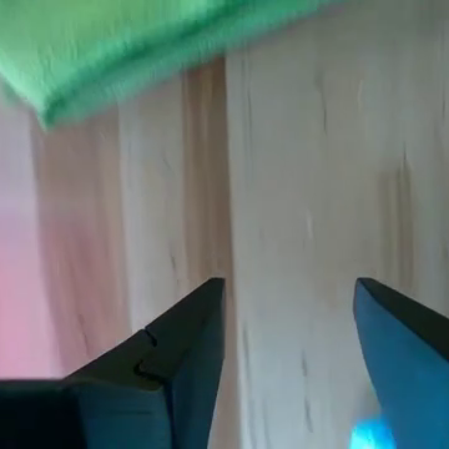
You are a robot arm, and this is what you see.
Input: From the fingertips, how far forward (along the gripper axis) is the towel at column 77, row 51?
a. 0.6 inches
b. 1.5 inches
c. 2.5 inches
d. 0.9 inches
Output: b
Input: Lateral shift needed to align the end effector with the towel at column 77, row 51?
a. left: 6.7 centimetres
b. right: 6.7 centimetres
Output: a
